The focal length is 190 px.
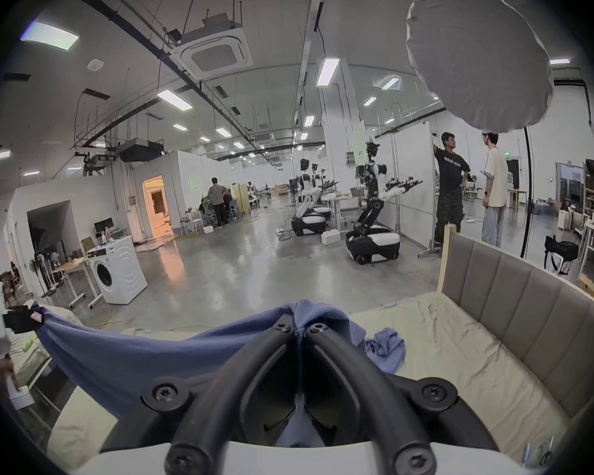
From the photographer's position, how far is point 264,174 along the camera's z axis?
7.118m

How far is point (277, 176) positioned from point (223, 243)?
3.983m

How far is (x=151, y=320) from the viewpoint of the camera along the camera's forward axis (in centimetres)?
158.6

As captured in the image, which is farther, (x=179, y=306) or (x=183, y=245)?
(x=183, y=245)

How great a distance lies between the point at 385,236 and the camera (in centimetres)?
228.1

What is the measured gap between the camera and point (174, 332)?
835 mm

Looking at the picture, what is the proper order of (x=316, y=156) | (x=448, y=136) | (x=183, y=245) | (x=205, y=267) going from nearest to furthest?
(x=448, y=136)
(x=205, y=267)
(x=183, y=245)
(x=316, y=156)

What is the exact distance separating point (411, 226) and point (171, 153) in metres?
7.685

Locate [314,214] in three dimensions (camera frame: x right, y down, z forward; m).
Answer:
(0.382, -0.488, 4.077)

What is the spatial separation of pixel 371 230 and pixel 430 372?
7.189 feet

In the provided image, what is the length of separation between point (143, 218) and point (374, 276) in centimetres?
822.0

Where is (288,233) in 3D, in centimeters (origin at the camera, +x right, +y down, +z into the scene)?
(-18.1, -9.4, 427.8)

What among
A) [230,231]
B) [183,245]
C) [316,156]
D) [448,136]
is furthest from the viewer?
[316,156]

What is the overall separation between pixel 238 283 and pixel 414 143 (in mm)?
3041

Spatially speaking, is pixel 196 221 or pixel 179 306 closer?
pixel 179 306

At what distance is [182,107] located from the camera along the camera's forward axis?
3.299m

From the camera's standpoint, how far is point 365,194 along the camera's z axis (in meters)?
2.524

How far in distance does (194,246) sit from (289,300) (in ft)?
11.292

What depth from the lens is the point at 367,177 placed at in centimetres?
219.3

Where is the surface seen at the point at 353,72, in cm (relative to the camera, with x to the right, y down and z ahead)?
(196.4, -580.4, 488.7)

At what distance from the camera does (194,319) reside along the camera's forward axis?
163.3 centimetres

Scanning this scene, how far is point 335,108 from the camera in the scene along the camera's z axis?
16.569ft

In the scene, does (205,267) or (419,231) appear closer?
(419,231)
